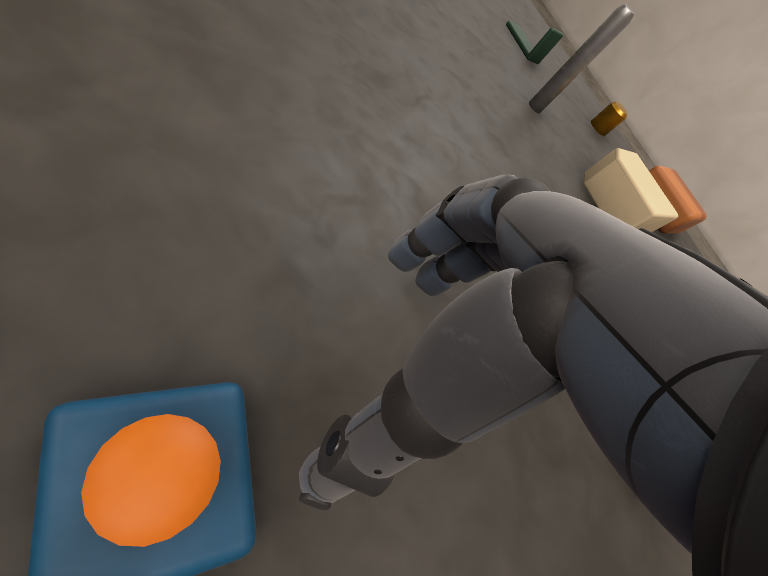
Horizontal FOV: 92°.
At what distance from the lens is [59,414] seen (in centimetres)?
12.0

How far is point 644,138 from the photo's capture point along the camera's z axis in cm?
367.7

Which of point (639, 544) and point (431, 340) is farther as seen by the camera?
point (639, 544)

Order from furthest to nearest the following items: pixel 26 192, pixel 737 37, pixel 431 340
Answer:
pixel 737 37 → pixel 26 192 → pixel 431 340

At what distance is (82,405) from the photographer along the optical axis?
0.405ft

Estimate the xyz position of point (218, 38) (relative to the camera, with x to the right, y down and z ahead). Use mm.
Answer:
(-118, -178, 266)

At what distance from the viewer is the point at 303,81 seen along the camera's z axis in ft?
0.952

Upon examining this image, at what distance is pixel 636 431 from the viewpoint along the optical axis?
0.049 meters

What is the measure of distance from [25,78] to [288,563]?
0.850 feet

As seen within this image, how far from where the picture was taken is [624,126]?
3.710 metres

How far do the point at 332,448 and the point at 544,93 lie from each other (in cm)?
52.9

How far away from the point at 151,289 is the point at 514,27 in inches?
26.73

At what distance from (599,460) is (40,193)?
0.357m

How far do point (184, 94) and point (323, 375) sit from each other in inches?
7.54

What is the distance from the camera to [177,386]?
0.157 meters

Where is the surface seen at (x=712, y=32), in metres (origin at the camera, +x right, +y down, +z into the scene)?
(2.832, -2.203, 3.204)

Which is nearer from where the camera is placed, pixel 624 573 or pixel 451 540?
pixel 451 540

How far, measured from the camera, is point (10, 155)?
0.166 m

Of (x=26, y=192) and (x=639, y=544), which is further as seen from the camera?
(x=639, y=544)

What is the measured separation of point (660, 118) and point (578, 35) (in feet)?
4.587

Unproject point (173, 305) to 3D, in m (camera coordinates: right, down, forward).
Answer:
(-0.097, 0.008, 0.171)

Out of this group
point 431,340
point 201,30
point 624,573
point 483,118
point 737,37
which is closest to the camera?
point 431,340

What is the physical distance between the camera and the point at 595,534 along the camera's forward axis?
0.229 metres
